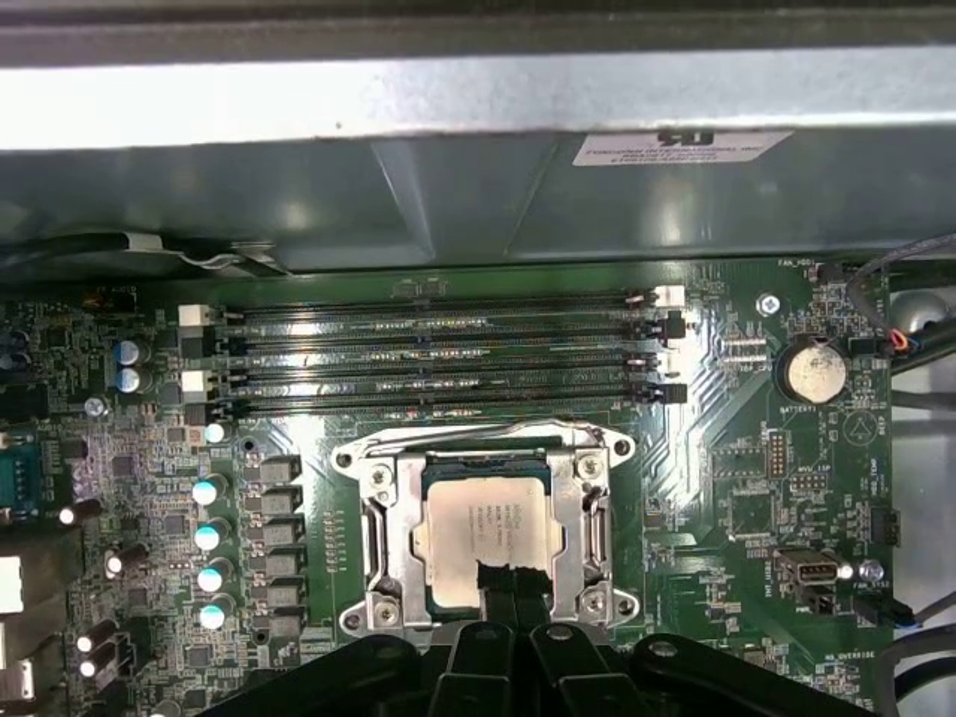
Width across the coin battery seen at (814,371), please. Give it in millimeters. 23 mm
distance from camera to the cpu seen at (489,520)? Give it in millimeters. 196 mm
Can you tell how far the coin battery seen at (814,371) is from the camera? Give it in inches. 7.8 in
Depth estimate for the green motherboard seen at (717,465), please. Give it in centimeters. 20.6 cm
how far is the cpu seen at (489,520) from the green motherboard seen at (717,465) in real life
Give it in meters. 0.082 m
